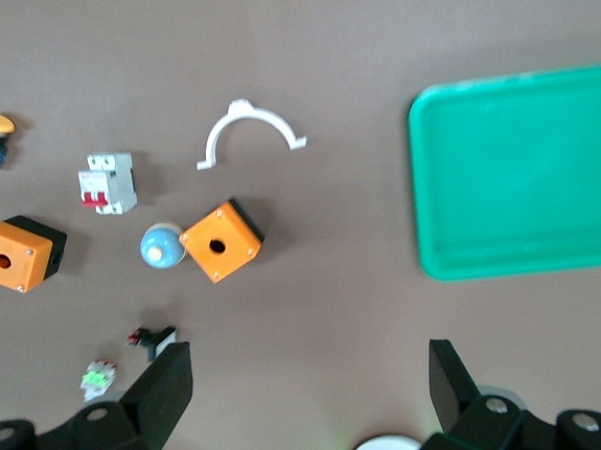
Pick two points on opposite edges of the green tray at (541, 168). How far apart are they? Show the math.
Physical span ≈ 26.4 cm
Edges: (534, 73), (554, 268)
Span in the image = √((554 − 534)² + (268 − 73)²) = 196 px
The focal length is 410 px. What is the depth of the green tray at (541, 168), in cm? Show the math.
Distance = focal length × physical span / span in the image = 410 × 26.4 / 196 = 55.2 cm
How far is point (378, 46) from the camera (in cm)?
51.4
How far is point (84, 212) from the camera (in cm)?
58.9
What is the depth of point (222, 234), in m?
0.522
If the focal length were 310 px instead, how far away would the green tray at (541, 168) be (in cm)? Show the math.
Distance = focal length × physical span / span in the image = 310 × 26.4 / 196 = 41.8 cm
